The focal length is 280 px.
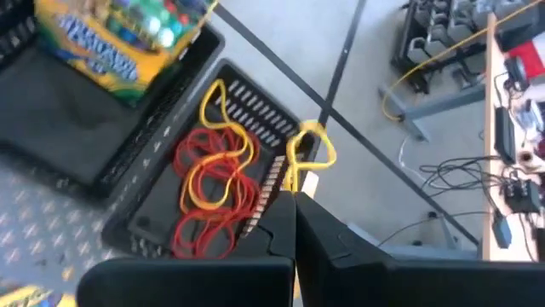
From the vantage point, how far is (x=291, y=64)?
1.71 meters

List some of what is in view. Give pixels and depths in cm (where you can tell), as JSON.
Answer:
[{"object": "crayon box", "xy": [118, 38], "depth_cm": 15.7}, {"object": "yellow rubber band", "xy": [308, 152]}]

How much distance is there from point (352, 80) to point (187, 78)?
2011 millimetres

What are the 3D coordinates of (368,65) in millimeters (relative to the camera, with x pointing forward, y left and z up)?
(2204, -791, 719)

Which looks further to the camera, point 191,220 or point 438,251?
point 438,251

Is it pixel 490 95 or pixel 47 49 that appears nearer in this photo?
pixel 47 49

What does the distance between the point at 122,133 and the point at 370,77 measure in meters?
2.26

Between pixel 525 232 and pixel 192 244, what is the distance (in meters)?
1.70

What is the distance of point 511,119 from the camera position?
140.2 cm

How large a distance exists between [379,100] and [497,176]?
3.724 ft

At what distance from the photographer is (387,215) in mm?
1947

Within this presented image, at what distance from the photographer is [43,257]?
16.9cm

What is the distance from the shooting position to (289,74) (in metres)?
1.69

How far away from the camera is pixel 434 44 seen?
2111mm

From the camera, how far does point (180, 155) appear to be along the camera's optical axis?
233 millimetres

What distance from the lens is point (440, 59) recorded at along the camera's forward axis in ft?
7.05

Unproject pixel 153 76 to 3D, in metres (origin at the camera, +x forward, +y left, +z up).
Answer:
(0.174, 0.074, 0.050)

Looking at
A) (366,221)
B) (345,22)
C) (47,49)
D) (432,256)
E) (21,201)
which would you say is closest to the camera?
(21,201)
